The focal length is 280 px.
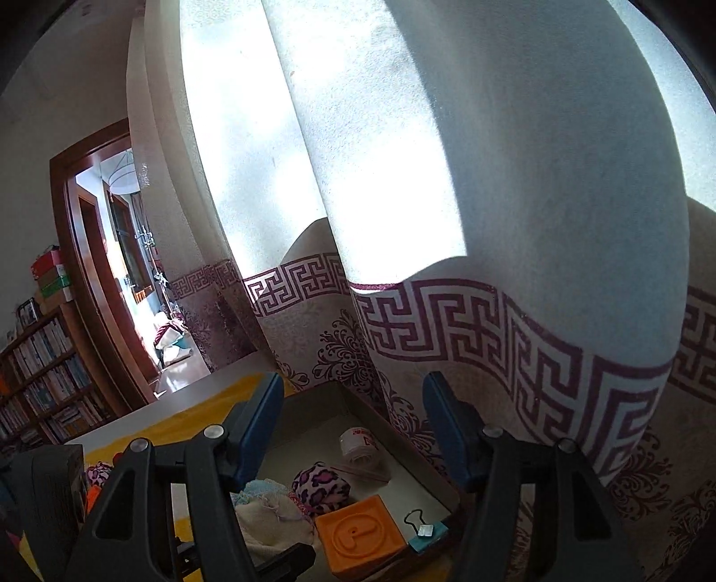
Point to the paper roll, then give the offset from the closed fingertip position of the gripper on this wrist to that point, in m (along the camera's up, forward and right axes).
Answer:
(358, 446), offset (-0.097, 0.110, 0.005)

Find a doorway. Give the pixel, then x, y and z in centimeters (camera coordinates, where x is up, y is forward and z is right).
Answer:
(121, 269), at (41.0, 224.1, -256.6)

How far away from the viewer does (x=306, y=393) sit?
334 mm

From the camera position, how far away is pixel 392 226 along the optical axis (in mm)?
126

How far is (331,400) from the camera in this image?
0.344 m

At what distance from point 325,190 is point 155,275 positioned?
439.5cm

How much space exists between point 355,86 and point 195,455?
15.6 cm

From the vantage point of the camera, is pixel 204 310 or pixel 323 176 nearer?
pixel 323 176

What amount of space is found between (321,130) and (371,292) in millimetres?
94

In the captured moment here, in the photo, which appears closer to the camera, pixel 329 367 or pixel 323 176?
pixel 323 176

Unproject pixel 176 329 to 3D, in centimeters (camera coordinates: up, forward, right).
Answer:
(-28.7, 285.0, -214.1)

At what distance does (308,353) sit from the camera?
1.099ft

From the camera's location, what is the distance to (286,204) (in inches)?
10.97

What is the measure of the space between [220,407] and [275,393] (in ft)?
1.398

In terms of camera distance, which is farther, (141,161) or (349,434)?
(141,161)

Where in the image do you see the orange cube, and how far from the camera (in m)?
[358, 533], 0.140 m

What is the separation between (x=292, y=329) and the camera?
12.61 inches

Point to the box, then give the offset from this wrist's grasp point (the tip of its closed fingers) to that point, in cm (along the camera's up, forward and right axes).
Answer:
[313, 408], offset (-9.6, 21.0, -5.1)

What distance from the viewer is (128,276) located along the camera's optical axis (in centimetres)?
248.2

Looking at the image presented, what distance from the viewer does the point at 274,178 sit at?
0.266m

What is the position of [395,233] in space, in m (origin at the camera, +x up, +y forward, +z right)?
(0.034, 0.127, 0.021)
